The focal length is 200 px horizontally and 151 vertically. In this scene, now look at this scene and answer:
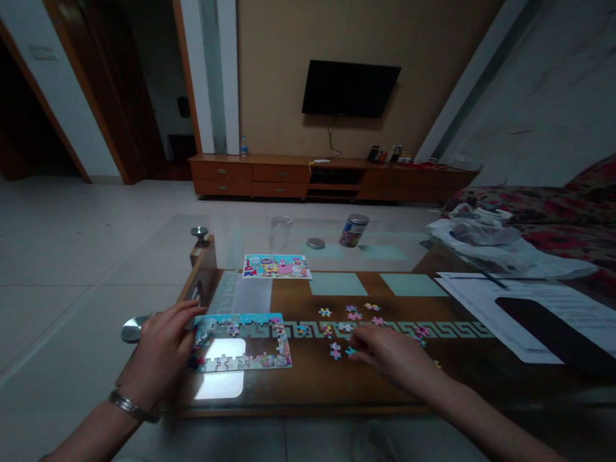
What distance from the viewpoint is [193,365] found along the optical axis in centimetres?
26.1

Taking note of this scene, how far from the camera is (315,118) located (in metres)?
1.676

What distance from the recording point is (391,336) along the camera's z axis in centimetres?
29.2

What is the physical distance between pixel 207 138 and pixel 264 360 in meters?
1.984

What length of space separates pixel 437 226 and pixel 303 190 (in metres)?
1.185

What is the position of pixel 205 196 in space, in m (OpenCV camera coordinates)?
(-0.934, -0.415, 1.692)

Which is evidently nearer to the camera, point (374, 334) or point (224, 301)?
point (374, 334)

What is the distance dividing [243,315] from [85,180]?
8.255 feet

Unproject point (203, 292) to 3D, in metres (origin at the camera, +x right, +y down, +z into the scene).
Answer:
(-0.348, 0.274, 0.625)

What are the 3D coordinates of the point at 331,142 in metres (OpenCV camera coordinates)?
(0.199, -1.062, 1.875)

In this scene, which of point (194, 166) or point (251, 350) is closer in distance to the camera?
point (251, 350)

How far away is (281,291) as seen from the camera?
777mm

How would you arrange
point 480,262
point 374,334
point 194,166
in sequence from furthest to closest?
point 194,166 → point 480,262 → point 374,334

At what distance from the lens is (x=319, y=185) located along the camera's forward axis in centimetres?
177.1

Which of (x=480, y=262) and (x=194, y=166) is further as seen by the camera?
(x=194, y=166)

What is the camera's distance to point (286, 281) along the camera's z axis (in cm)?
83.2

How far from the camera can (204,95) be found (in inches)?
53.65

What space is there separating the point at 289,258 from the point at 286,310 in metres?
0.329

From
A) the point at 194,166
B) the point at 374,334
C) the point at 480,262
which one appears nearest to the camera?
the point at 374,334

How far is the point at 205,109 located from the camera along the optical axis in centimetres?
141.7

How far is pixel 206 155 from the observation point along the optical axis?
1.643 m

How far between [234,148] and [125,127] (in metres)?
1.141

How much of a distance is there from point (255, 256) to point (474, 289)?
51.4cm
